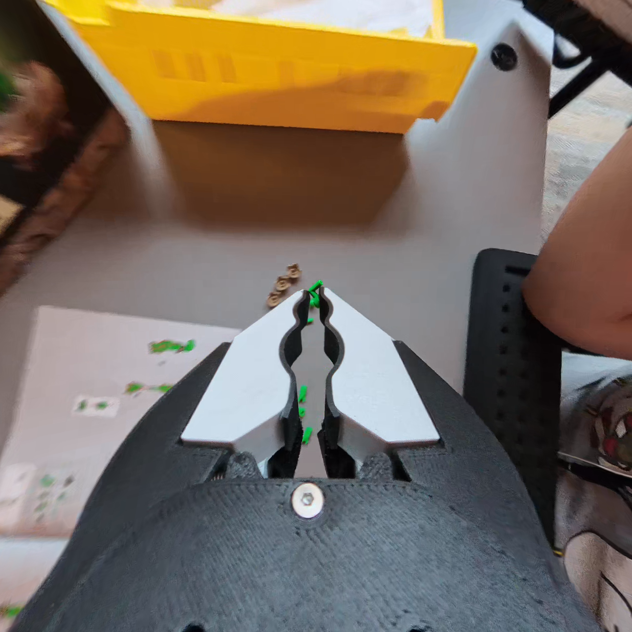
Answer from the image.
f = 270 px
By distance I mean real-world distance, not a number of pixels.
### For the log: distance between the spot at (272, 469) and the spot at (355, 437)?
21.8 cm

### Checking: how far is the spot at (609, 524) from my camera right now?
25.0 cm

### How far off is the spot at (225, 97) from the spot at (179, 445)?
28.1 cm

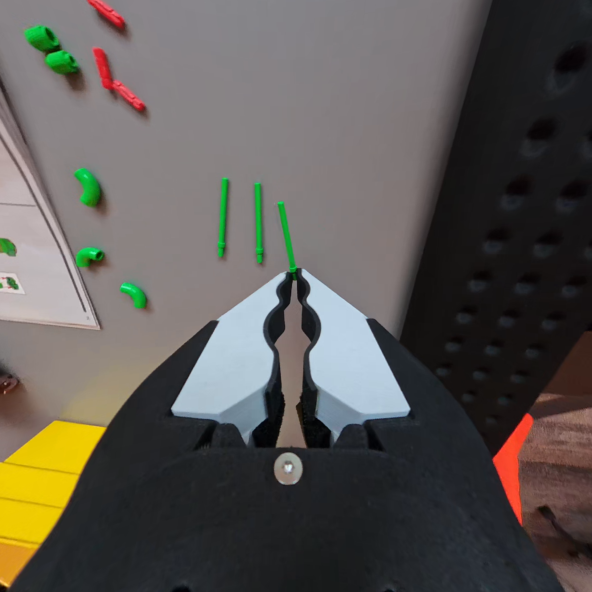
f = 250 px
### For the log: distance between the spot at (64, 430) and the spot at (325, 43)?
40.8 cm

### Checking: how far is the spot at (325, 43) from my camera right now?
11.3 cm

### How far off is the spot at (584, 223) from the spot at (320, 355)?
14.2 cm

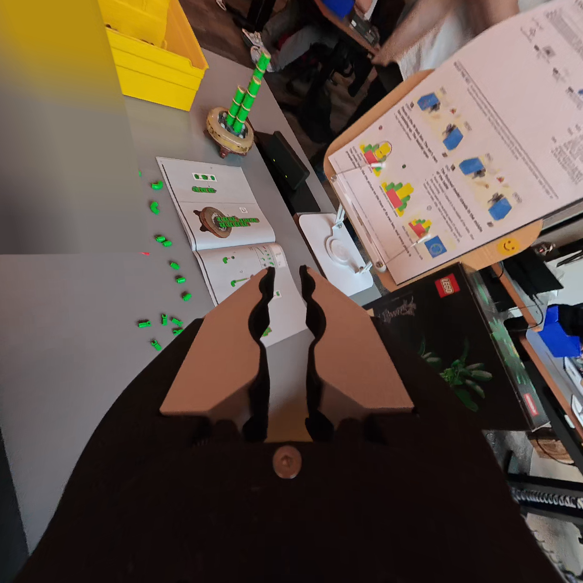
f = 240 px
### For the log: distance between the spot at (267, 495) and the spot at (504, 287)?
170.7 cm

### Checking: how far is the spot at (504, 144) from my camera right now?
35.8 cm

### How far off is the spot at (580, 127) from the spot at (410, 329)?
35.2 cm

